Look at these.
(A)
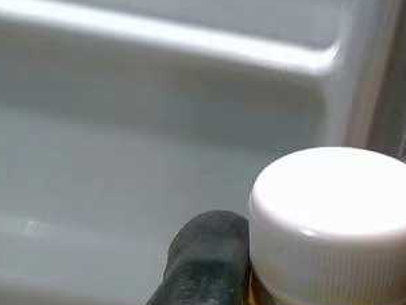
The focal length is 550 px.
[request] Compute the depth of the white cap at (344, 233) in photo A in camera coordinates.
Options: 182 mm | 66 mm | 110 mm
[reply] 66 mm
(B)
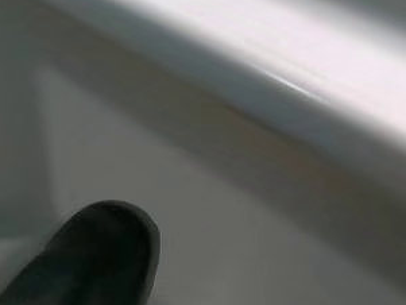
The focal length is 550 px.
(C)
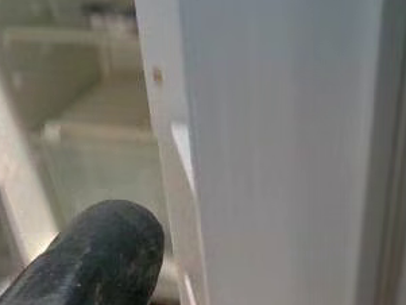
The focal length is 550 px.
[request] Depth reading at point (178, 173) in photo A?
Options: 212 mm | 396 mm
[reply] 396 mm
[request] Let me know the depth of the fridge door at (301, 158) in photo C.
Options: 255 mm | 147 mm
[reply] 255 mm
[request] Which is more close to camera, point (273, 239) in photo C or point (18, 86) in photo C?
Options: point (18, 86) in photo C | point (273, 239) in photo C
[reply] point (273, 239) in photo C
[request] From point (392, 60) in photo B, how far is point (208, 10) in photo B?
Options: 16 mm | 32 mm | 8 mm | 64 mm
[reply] 32 mm
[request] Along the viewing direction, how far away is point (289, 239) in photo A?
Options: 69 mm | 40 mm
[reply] 69 mm
